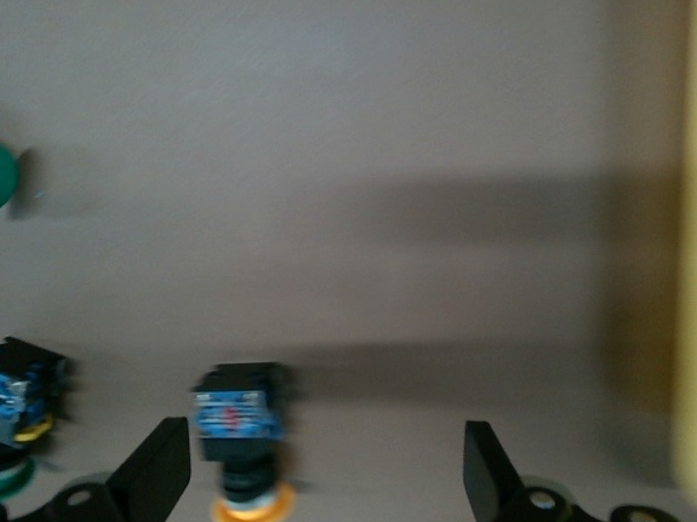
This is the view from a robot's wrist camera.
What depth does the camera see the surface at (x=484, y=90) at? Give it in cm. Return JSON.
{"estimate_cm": 19.0}

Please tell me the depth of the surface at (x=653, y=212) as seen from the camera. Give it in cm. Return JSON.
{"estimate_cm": 19.1}

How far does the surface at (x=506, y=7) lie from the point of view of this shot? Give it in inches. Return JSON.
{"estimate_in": 7.1}

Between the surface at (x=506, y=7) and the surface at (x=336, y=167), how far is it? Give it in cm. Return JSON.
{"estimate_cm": 9.2}

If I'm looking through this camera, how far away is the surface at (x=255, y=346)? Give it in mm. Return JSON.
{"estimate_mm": 234}

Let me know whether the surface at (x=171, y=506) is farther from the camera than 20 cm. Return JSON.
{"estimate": false}

